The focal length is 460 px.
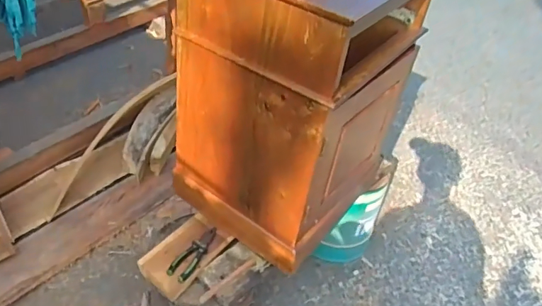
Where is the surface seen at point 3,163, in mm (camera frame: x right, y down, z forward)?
(-1119, 45, 1871)

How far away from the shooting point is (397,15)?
123.4cm

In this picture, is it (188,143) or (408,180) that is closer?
(188,143)

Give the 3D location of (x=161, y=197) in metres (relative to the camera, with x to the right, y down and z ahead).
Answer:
(-0.450, 0.178, 1.879)

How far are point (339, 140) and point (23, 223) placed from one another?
128.5 centimetres

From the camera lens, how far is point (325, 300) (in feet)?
5.496

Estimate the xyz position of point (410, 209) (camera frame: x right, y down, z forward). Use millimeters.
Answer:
(613, 244, 2128)

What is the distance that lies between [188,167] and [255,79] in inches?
15.94

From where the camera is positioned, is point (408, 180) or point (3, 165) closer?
point (3, 165)

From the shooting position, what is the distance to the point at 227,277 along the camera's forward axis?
1207 millimetres

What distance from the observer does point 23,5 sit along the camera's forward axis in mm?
1370

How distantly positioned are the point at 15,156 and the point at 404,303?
1.669m

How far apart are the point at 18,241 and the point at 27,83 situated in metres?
1.071

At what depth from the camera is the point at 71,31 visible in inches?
99.25

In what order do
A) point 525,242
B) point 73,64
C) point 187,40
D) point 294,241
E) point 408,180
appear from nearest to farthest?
point 187,40, point 294,241, point 525,242, point 408,180, point 73,64

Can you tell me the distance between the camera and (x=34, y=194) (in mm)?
1734

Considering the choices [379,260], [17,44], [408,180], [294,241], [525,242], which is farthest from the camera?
[408,180]

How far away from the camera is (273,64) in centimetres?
92.7

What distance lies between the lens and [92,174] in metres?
1.872

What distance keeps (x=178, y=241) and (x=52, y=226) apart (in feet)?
2.372

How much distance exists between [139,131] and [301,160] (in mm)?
1176

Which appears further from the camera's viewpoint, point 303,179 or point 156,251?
point 156,251

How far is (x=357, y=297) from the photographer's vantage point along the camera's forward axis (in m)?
1.704
